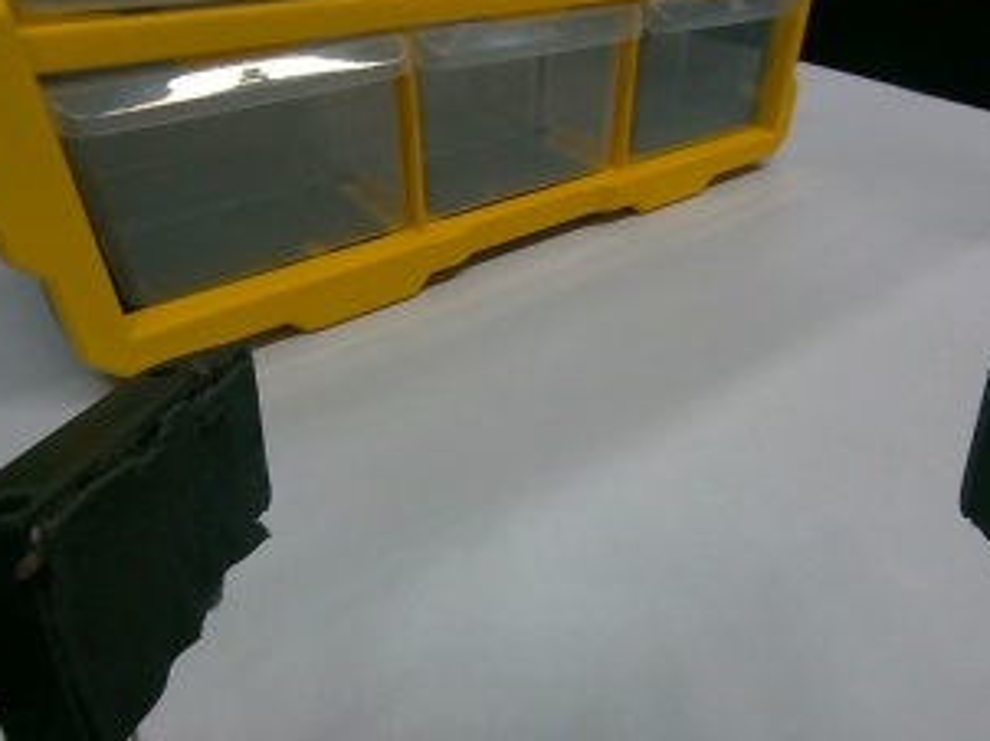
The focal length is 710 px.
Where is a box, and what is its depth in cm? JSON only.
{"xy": [237, 155], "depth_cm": 25.1}
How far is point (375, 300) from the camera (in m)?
0.30
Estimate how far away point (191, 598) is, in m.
0.07
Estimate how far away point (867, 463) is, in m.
0.24
